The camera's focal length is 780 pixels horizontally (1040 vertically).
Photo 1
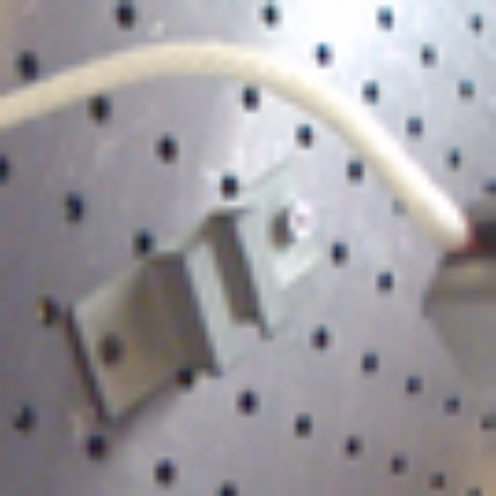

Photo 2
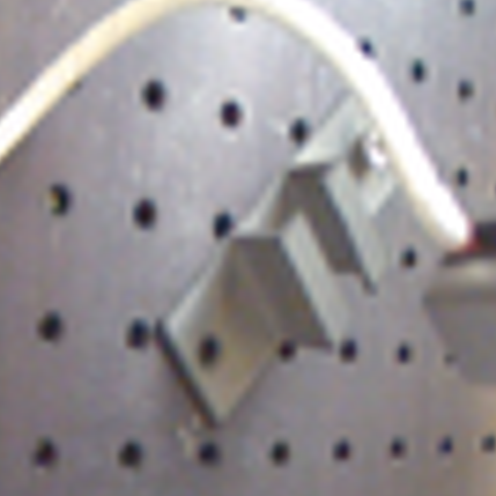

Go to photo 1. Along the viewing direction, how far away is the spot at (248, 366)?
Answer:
26.6 centimetres.
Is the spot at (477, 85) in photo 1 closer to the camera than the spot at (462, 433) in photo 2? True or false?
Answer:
False.
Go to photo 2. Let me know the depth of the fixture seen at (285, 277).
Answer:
21.2 centimetres.
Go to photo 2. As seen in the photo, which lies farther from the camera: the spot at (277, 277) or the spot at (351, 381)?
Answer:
The spot at (351, 381).
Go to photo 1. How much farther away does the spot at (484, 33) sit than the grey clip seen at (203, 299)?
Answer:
10.9 centimetres.
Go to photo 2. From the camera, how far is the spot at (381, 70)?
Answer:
25.8 centimetres.
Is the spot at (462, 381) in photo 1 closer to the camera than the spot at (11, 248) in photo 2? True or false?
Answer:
False.
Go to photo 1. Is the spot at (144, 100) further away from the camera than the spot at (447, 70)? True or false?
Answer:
False.
